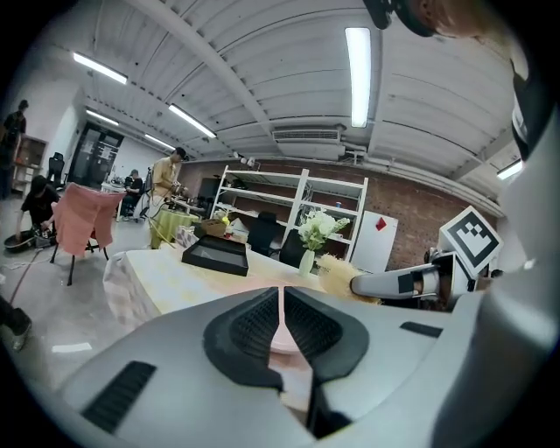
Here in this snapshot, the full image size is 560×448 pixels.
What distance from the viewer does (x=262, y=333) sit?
7.9cm

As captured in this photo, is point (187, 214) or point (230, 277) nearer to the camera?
point (230, 277)

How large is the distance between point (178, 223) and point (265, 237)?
125.0cm

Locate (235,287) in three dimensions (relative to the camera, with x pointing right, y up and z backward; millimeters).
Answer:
(-124, -182, -343)

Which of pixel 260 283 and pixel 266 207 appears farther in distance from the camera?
pixel 266 207

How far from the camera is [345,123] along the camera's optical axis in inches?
67.72

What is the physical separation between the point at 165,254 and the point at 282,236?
205.1 cm

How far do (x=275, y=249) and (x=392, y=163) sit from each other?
248.3 cm

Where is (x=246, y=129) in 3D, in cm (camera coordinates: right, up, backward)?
(-75.6, 212.8, -259.6)

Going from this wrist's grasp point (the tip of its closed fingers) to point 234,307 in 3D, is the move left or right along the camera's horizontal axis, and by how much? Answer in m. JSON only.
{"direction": "left", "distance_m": 0.035}

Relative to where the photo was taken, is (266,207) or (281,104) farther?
(266,207)

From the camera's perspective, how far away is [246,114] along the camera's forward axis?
2.14 meters

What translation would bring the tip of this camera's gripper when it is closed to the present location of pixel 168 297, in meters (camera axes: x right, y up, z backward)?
(-0.237, -0.099, -0.093)

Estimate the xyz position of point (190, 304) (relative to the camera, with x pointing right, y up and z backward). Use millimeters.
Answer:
(-182, -165, -215)

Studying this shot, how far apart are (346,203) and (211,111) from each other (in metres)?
3.36

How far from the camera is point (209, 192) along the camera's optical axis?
11.264 ft

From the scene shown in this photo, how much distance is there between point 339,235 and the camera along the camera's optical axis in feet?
5.83

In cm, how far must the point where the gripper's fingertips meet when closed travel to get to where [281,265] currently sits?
57.4

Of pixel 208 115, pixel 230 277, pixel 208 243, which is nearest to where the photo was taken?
pixel 230 277

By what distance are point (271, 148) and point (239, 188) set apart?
53.66 inches

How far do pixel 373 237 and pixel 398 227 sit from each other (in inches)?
36.27

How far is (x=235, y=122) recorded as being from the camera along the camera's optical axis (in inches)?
96.50

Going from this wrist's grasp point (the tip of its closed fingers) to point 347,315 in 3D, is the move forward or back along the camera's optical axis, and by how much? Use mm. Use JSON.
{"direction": "back", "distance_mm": 51}

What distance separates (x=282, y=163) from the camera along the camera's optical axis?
118.99 inches

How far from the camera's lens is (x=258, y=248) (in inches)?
67.45

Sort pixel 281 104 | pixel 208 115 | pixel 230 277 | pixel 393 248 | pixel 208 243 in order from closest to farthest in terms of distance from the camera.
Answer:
pixel 230 277
pixel 208 243
pixel 281 104
pixel 393 248
pixel 208 115

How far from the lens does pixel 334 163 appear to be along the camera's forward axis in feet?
7.98
